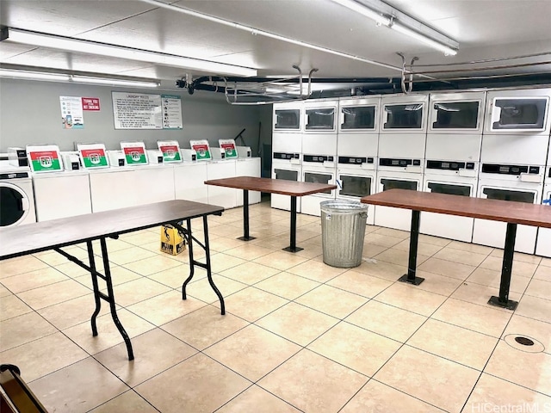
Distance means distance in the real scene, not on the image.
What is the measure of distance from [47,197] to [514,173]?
6.30 meters

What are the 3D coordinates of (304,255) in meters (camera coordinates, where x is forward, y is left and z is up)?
(4.88, -0.38, -0.63)

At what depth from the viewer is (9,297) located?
3.61 m

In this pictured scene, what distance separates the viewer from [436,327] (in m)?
3.09

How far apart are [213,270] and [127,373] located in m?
1.89

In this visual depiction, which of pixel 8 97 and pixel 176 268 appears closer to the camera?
pixel 176 268

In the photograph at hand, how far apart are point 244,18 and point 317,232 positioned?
147 inches

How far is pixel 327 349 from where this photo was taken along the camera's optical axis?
276 cm

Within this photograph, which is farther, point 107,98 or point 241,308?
point 107,98

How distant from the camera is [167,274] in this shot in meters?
4.21

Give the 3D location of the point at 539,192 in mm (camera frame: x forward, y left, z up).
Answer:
(4773, -3361, 181)

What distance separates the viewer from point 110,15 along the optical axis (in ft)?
9.19

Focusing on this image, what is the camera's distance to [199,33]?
10.8 ft

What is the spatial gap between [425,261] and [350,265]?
1016 mm

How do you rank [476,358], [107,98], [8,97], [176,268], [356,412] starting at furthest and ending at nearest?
[107,98], [8,97], [176,268], [476,358], [356,412]

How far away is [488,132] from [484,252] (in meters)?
1.61

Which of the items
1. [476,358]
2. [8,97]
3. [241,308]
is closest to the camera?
[476,358]

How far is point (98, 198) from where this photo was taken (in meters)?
5.73

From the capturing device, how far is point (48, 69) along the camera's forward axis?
4930mm

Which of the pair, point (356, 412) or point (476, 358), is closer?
point (356, 412)

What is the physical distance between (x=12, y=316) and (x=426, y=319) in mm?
3571

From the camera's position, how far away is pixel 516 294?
376 centimetres

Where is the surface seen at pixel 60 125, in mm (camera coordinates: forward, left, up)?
(5797, 3322, 1258)
